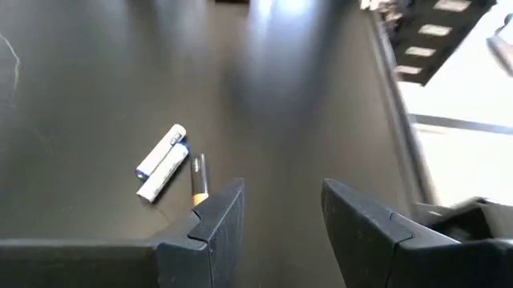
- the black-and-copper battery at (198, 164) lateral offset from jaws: Left 4.9 centimetres.
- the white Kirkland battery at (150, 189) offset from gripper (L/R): Left 7.3 centimetres.
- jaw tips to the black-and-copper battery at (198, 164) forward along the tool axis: 5.6 centimetres.
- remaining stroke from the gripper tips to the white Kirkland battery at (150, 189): 3.4 centimetres.
